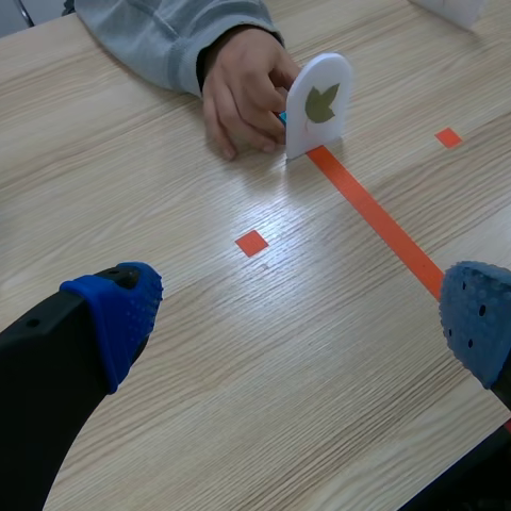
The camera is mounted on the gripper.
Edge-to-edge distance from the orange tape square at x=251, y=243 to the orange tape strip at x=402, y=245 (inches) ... 3.2
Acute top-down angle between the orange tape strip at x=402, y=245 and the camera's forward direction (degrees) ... 27
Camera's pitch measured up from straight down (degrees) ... 28
